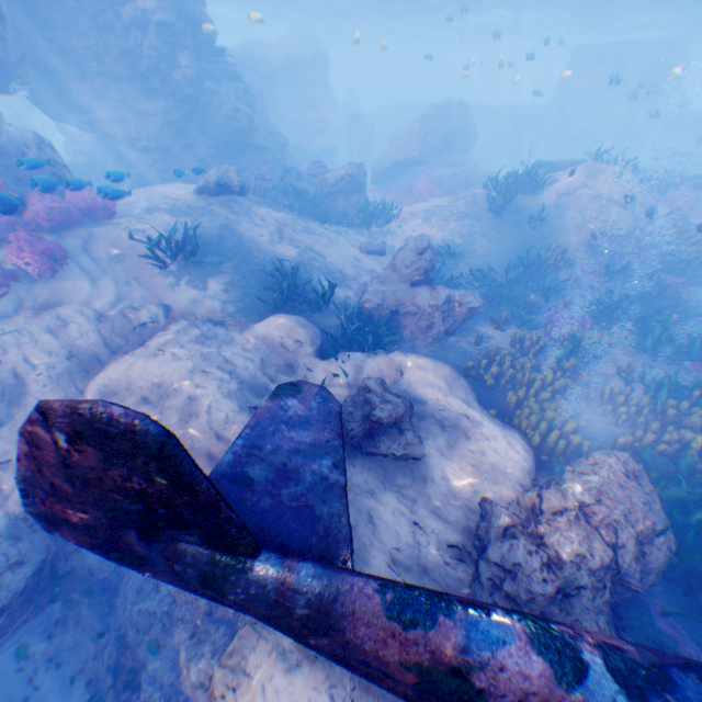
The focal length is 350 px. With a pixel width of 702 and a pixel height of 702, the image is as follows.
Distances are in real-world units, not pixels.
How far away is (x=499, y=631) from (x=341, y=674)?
165cm

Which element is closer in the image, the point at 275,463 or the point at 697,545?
the point at 275,463

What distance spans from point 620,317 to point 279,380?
10.1 meters

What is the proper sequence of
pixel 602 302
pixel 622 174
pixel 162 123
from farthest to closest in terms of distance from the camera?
pixel 162 123 > pixel 622 174 > pixel 602 302

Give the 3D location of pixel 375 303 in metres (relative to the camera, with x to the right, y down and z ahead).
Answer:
(0.69, -1.33, 9.79)

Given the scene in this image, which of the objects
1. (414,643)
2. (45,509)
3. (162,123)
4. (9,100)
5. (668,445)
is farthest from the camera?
(9,100)

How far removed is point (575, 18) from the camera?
32031 millimetres

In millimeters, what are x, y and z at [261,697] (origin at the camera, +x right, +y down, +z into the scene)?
(-809, 3133, 3178)

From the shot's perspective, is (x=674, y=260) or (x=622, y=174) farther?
(x=622, y=174)

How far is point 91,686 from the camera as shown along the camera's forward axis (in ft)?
27.5

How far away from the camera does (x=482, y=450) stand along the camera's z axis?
5879 millimetres

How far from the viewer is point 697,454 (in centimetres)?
684

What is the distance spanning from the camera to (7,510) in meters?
6.25

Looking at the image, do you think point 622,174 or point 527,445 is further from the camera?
point 622,174

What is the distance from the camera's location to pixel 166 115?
1600cm

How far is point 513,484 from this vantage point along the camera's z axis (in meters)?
5.34

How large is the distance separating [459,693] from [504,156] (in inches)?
1690

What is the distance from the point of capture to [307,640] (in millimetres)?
2939

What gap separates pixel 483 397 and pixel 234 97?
19.3 metres

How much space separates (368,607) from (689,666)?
9.32 feet

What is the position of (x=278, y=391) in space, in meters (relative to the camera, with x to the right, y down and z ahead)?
(-1.00, 0.55, 4.81)

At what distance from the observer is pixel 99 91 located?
15.1 m

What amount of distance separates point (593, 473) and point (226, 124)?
20.3m
